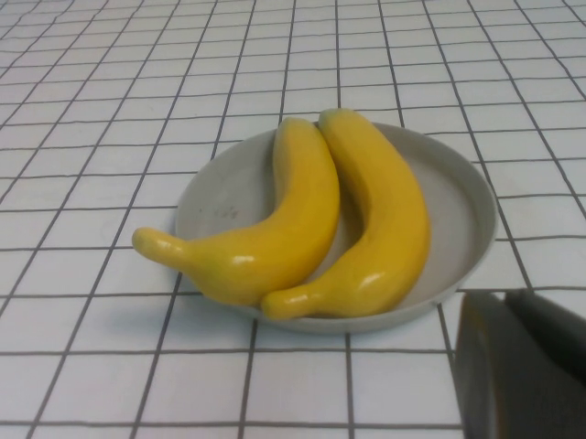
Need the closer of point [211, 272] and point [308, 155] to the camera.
point [211, 272]

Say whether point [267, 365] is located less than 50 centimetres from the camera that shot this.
yes

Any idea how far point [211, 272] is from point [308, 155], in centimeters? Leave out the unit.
12.1

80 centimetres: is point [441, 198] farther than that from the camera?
no

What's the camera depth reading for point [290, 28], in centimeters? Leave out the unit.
61.2

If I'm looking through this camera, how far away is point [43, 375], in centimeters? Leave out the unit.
28.2

